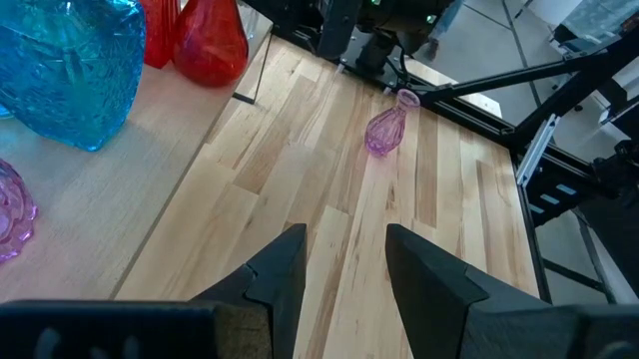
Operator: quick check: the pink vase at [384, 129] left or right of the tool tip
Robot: Pretty sure it's right.
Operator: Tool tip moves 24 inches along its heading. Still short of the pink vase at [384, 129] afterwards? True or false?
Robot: false
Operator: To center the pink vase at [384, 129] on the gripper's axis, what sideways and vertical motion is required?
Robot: Move the gripper 3.5 inches to the right and 1.6 inches down.
